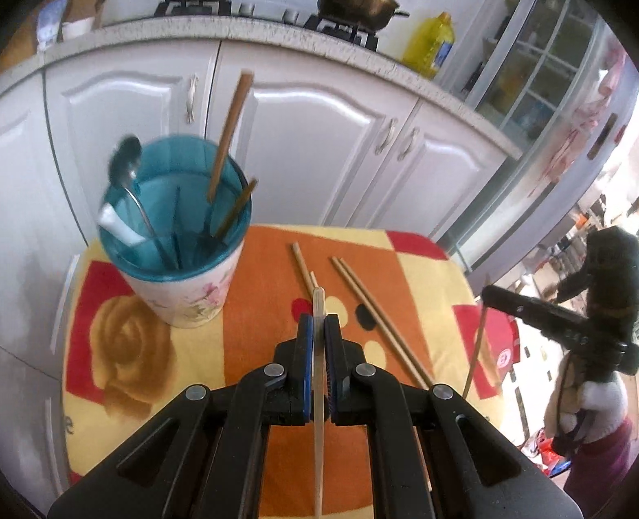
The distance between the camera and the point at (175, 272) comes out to 13.7 cm.
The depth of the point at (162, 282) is 13.3 cm.
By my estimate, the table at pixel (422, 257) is 41.6 cm from the camera.
